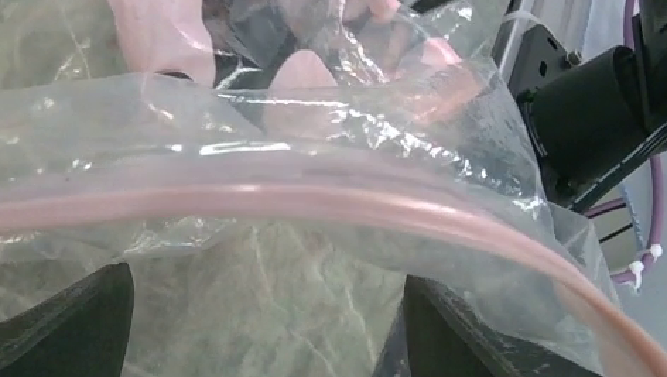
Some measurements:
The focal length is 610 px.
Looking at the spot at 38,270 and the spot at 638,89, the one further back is the spot at 638,89.
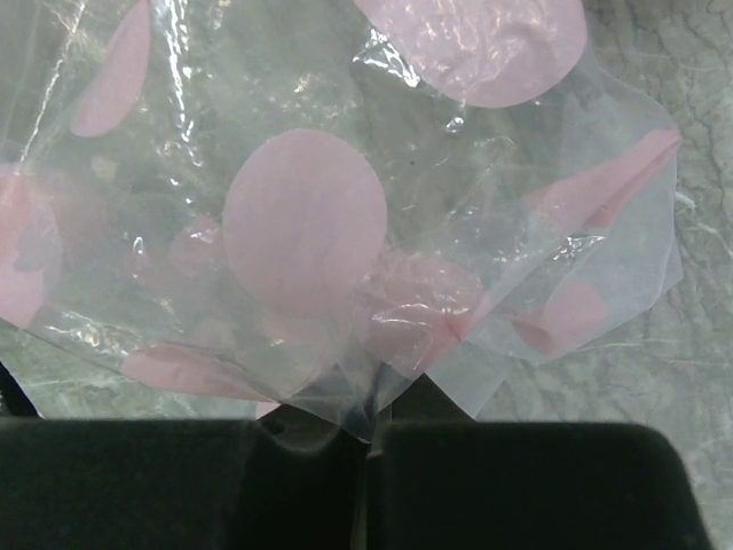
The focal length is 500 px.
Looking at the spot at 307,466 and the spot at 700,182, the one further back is the spot at 700,182.
